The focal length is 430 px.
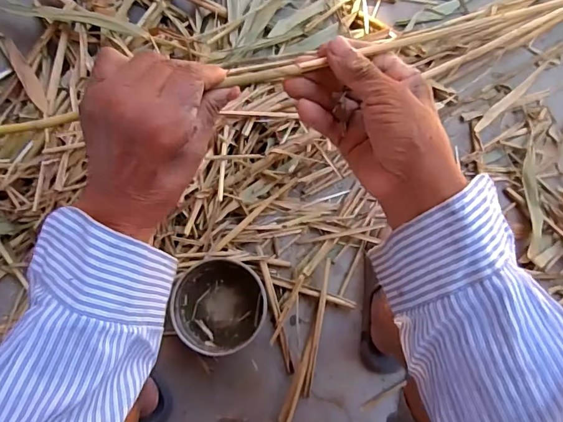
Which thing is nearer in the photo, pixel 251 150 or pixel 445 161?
pixel 445 161

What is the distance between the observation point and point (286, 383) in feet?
2.53

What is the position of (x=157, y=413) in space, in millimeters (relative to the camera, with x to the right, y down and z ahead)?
(-213, 350, 739)

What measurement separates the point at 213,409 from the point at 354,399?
0.26 meters

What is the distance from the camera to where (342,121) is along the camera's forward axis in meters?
0.34

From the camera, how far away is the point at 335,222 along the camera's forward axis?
0.82m

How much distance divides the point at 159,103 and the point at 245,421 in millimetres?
670

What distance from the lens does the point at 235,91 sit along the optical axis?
317 millimetres

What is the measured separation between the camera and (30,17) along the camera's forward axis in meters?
0.88

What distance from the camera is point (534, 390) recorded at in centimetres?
26.7

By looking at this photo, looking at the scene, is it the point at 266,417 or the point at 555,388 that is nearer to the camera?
the point at 555,388

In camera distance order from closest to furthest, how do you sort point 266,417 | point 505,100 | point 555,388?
point 555,388, point 266,417, point 505,100

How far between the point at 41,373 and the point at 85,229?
0.09m

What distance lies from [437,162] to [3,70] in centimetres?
93.1

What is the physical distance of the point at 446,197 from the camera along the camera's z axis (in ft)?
0.92

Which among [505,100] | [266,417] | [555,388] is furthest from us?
[505,100]

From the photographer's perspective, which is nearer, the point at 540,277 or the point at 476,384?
the point at 476,384

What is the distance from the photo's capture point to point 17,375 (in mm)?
260

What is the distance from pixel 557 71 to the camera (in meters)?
0.96

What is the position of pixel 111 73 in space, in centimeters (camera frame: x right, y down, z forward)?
(-11.2, -9.1, 28.2)

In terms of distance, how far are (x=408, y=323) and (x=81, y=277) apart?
0.23 metres

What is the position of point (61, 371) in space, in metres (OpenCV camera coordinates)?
(-0.138, 0.101, 0.269)

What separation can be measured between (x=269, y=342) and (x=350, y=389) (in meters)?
0.17
